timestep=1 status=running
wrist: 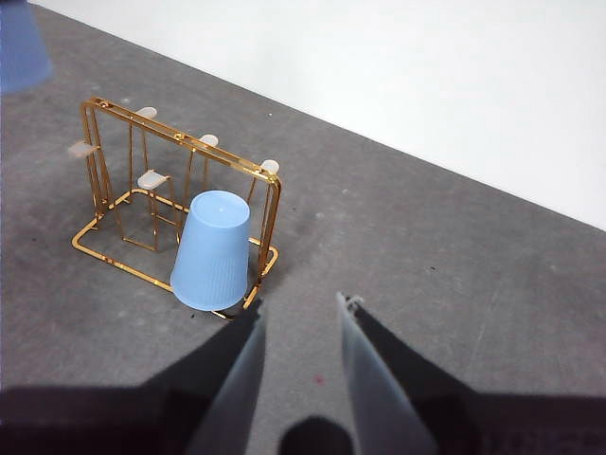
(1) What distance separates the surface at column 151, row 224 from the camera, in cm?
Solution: The camera is 56 centimeters from the surface at column 151, row 224.
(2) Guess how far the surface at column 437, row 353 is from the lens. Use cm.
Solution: Somewhere near 52 centimeters.
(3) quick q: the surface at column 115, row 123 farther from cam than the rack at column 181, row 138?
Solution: yes
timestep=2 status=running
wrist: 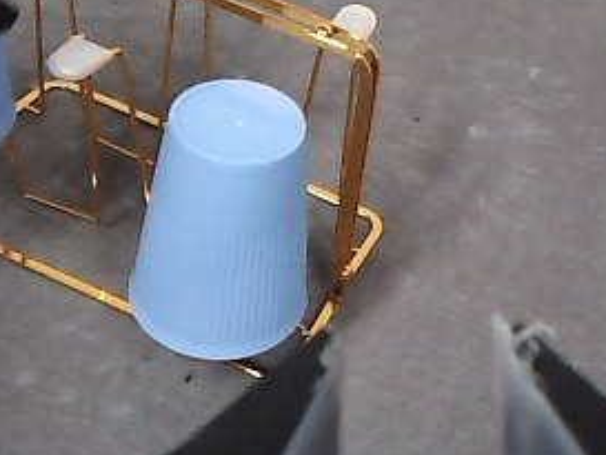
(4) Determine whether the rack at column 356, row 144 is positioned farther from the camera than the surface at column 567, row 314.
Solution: no
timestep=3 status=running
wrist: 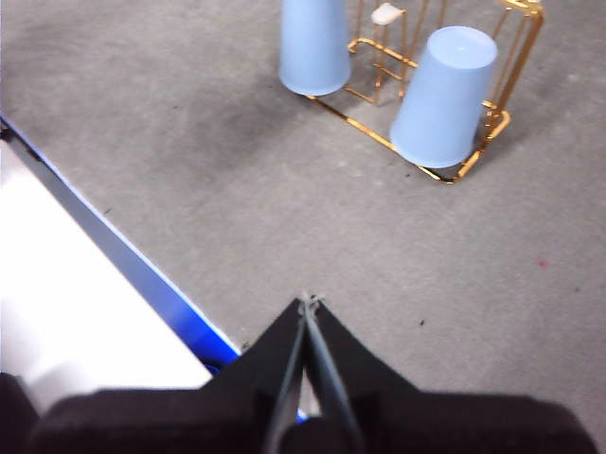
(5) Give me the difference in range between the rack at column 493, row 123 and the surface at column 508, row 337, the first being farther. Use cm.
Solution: 6 centimeters, approximately.
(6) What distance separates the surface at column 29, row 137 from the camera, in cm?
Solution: It's 51 centimeters away.
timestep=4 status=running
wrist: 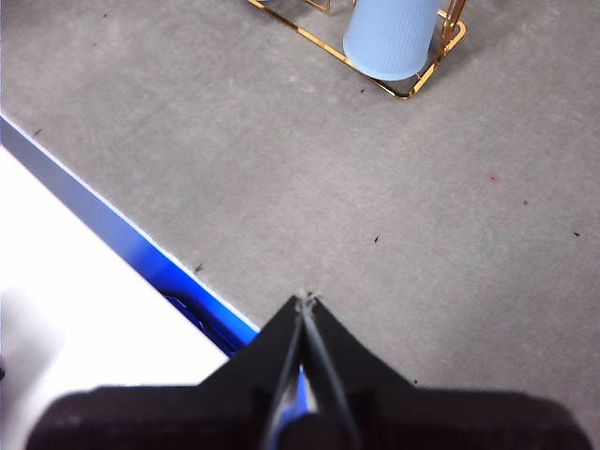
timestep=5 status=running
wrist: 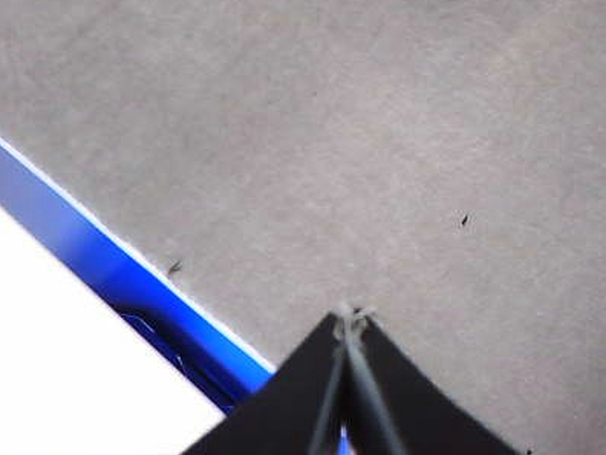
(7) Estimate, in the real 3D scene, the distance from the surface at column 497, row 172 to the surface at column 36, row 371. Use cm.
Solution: My estimate is 27 centimeters.
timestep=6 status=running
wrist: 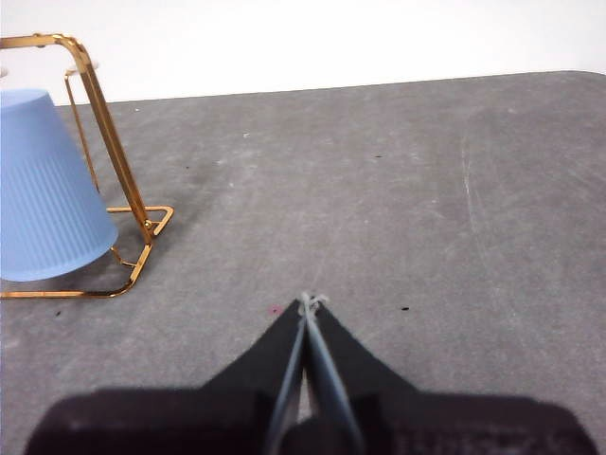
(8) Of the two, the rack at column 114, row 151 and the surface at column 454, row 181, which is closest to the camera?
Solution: That would be the rack at column 114, row 151.
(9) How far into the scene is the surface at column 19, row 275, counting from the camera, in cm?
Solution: 27 centimeters from the camera.
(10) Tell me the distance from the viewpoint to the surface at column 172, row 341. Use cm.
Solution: I'd say 28 centimeters.
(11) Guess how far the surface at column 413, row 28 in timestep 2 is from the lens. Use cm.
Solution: Close to 70 centimeters.
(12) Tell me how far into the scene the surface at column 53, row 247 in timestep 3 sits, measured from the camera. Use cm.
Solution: Around 44 centimeters.
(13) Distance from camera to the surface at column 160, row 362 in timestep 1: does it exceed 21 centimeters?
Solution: yes
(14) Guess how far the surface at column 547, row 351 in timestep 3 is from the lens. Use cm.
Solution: Somewhere near 37 centimeters.
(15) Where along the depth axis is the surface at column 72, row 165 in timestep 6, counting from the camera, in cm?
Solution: Maybe 28 centimeters.
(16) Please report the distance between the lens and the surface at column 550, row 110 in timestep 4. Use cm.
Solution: The camera is 44 centimeters from the surface at column 550, row 110 in timestep 4.
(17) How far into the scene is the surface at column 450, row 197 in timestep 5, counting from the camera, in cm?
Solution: 39 centimeters.
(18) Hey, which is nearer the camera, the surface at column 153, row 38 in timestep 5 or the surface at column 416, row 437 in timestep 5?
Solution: I'd say the surface at column 416, row 437 in timestep 5.
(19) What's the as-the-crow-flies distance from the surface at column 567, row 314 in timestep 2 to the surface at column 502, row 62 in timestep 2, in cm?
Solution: About 21 centimeters, straight-line.
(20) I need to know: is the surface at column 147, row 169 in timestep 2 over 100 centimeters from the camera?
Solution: no
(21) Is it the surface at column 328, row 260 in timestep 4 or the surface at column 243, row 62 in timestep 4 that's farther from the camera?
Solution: The surface at column 243, row 62 in timestep 4 is further.
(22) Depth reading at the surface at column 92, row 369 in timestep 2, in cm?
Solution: 50 centimeters.
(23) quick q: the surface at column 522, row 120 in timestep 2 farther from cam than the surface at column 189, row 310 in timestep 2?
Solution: yes
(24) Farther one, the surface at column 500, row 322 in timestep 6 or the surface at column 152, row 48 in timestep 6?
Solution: Probably the surface at column 152, row 48 in timestep 6.
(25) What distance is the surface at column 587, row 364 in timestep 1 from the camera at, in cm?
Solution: 56 centimeters or so.
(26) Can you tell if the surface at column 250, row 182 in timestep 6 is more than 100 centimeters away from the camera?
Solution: no
